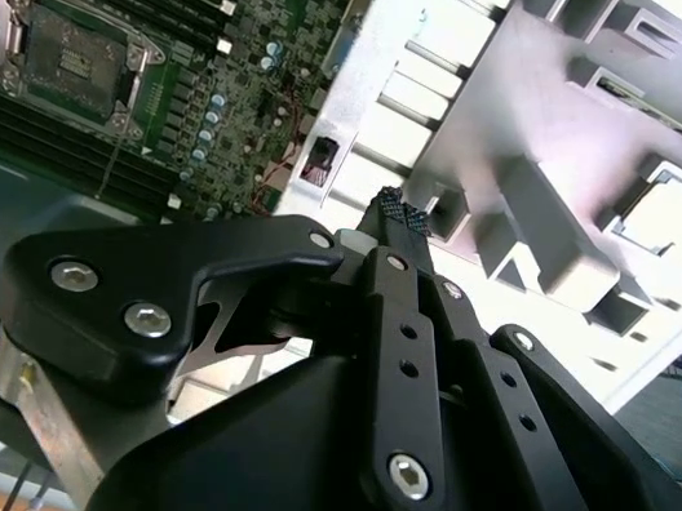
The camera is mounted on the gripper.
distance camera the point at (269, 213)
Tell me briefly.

The camera sees the point at (269, 213) at a depth of 379 millimetres.

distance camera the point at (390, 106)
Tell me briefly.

The camera sees the point at (390, 106) at a depth of 356 millimetres.

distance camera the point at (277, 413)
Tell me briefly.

The camera sees the point at (277, 413) at a depth of 72 millimetres.

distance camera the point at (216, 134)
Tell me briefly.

The camera sees the point at (216, 134) at a depth of 350 millimetres.

